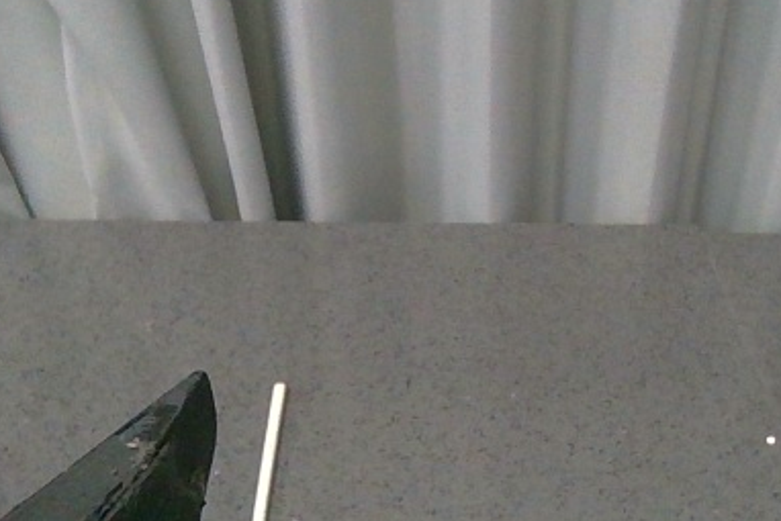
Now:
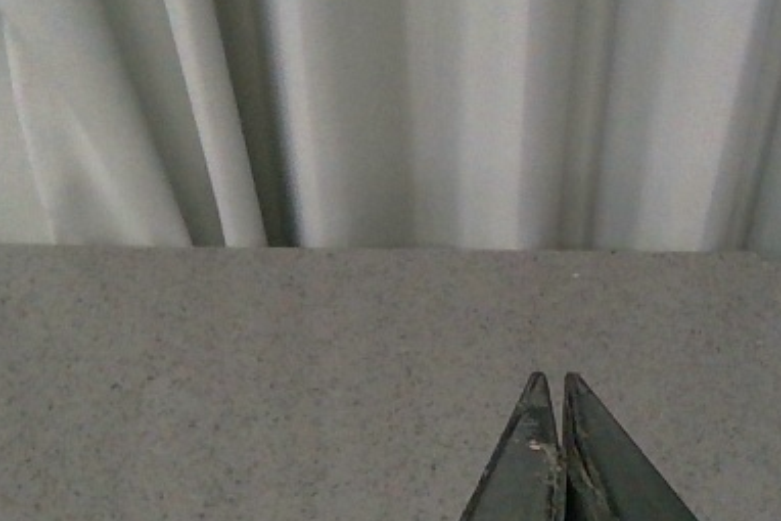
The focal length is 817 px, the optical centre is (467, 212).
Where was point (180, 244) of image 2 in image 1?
[203, 218]
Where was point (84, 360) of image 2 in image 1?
[123, 305]
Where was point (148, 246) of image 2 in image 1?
[175, 220]
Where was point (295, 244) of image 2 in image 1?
[300, 218]
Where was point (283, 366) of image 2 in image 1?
[287, 309]
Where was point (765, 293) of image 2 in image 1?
[700, 255]
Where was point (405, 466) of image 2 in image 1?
[386, 381]
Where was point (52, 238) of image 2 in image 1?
[94, 214]
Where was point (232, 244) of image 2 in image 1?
[246, 218]
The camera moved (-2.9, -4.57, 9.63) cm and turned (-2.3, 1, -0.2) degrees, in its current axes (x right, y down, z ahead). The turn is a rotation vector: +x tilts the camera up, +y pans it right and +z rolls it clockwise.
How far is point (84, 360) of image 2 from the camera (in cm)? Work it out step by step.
Same point in image 1: (123, 305)
Lens distortion: small
Without the rotation = (123, 305) rotated by (2.3, -1, 0.2) degrees = (107, 271)
Disparity in y = 271 − 360 = -89 px
Pixels from centre = 271 − 212 = 59 px
Depth = (focal length × move down − pixels from centre × move ahead) ÷ disparity = (817 × (-4.57) − 59 × 9.63) ÷ (-89) = (-3733.69 − 568.17) ÷ (-89) = -4301.86 ÷ (-89) = 48.3 cm
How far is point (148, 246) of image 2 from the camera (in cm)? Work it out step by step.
Same point in image 1: (175, 220)
Lens distortion: small
Without the rotation = (175, 220) rotated by (2.3, -1, 0.2) degrees = (159, 186)
Disparity in y = 186 − 246 = -60 px
Pixels from centre = 186 − 212 = -26 px
Depth = (focal length × move down − pixels from centre × move ahead) ÷ disparity = (817 × (-4.57) − (-26) × 9.63) ÷ (-60) = (-3733.69 − (-250.38)) ÷ (-60) = -3483.31 ÷ (-60) = 58.1 cm
